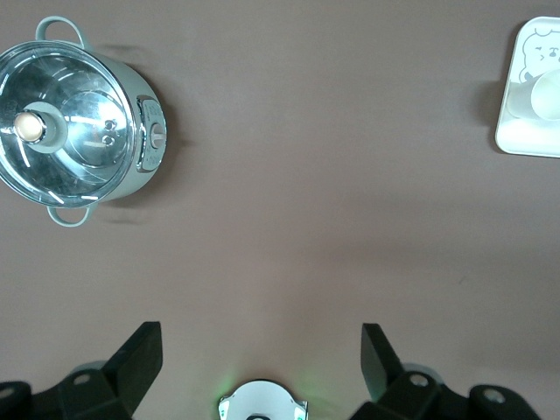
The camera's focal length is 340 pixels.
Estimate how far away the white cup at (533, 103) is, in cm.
50.2
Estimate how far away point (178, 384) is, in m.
0.741
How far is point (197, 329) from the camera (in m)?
0.711
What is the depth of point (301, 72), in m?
0.595
